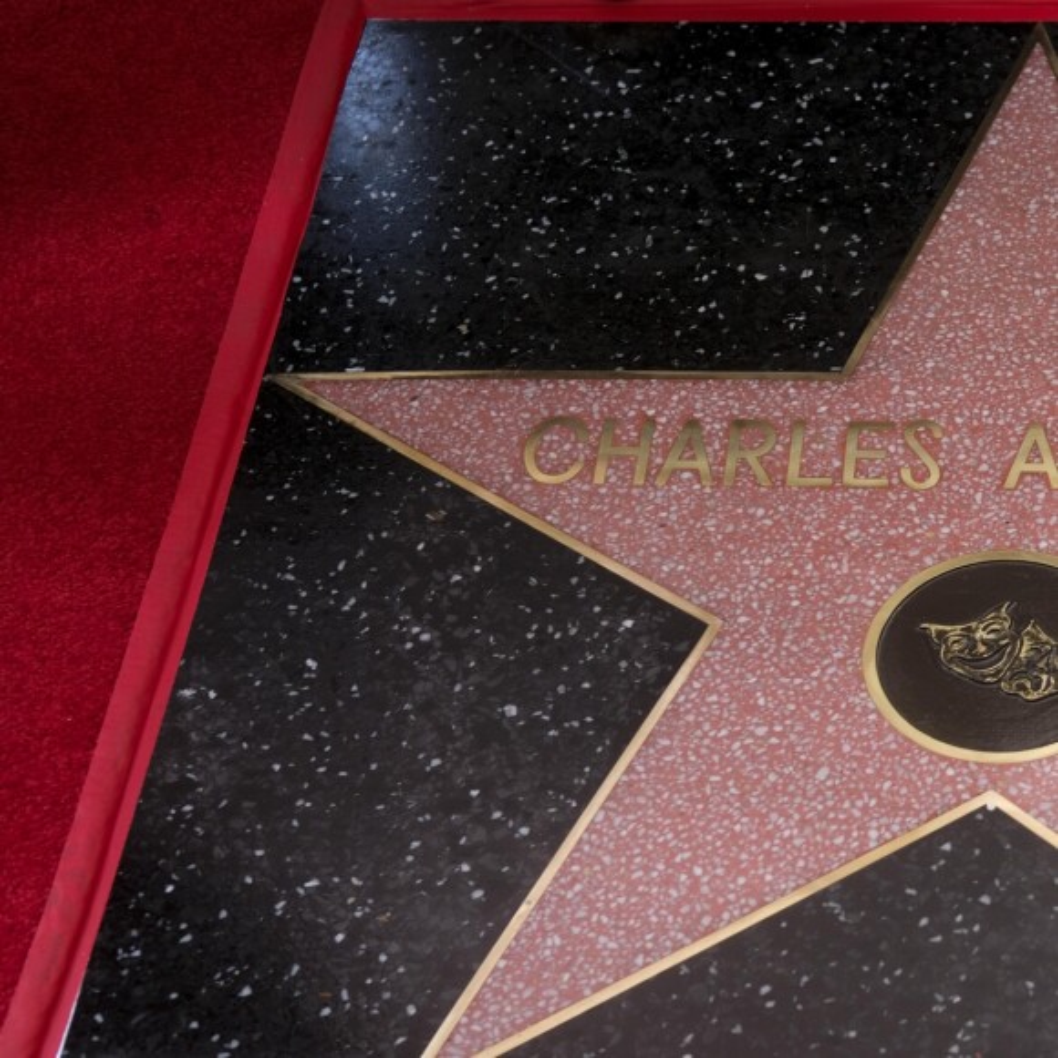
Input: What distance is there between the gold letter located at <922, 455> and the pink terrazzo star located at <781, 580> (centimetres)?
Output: 10.7 cm
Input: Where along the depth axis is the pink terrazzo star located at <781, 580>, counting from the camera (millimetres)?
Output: 1049 mm
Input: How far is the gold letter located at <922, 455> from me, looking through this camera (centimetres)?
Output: 106.9 cm
